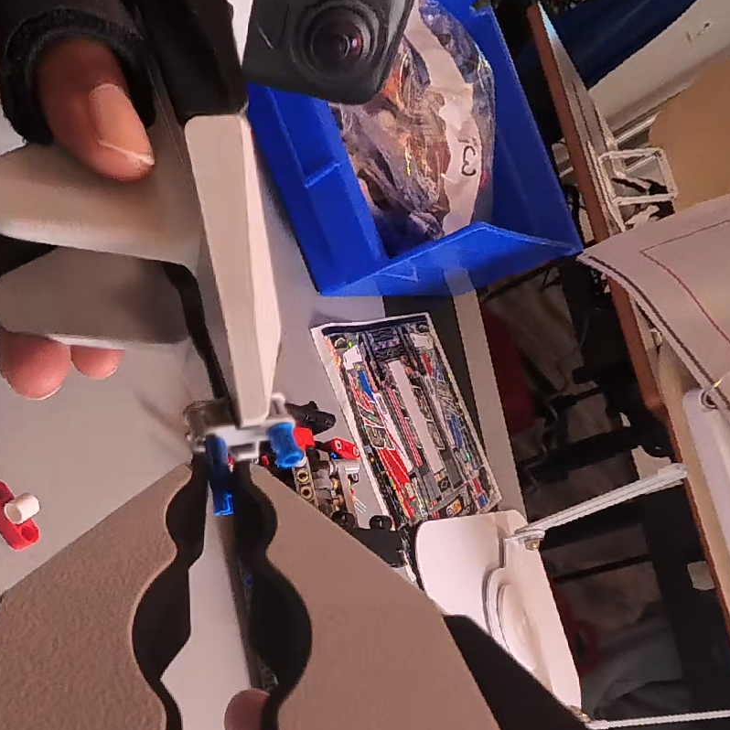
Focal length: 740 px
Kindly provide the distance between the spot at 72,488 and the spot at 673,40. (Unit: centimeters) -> Around 571.9 centimeters
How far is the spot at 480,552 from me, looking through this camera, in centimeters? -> Around 52.8 centimeters
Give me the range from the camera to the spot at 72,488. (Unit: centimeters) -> Around 24.7 centimeters
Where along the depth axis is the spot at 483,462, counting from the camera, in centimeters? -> Around 61.4 centimeters
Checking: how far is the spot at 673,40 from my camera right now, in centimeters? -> Around 537.7 centimeters
